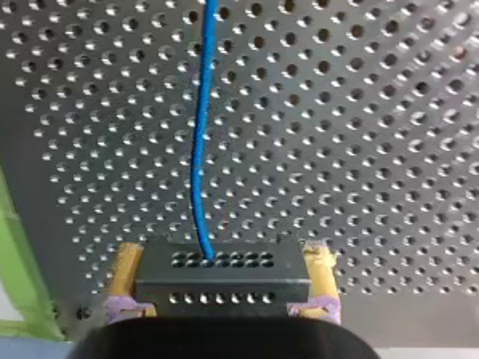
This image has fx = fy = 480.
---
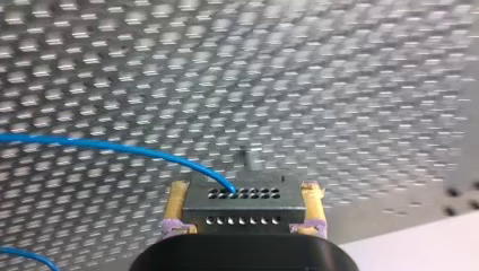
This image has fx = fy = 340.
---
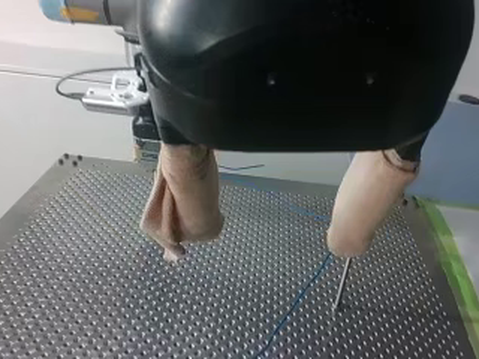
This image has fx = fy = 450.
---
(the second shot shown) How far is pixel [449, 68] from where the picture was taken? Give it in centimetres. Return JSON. {"estimate_cm": 29.4}
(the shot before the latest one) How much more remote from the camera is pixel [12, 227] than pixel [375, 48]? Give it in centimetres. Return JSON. {"estimate_cm": 5.9}
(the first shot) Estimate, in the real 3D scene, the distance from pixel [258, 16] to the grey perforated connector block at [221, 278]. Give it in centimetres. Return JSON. {"estimate_cm": 23.1}
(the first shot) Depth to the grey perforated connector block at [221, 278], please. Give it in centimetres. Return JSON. {"estimate_cm": 10.8}
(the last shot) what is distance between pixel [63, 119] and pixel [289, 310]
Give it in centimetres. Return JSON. {"estimate_cm": 112.2}
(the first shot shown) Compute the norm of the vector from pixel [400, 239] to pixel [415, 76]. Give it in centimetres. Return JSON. {"estimate_cm": 12.7}
